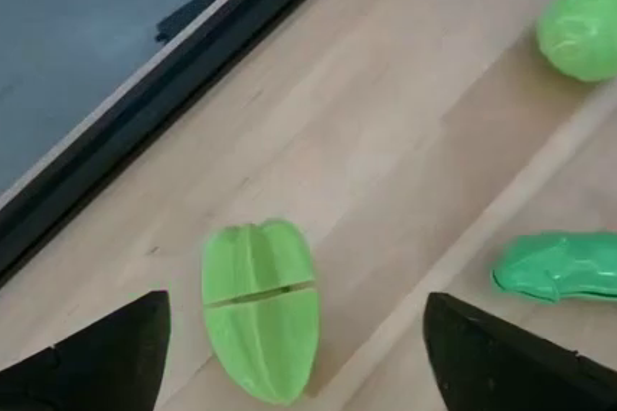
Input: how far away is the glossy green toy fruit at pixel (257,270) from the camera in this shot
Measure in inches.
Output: That's 7.3 in.
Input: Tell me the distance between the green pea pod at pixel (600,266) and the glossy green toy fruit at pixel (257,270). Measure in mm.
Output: Just about 143 mm.
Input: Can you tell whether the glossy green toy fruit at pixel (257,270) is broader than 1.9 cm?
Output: yes
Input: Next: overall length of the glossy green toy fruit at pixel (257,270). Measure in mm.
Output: 74 mm or so.
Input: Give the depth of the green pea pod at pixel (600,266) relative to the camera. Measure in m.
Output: About 0.193 m.
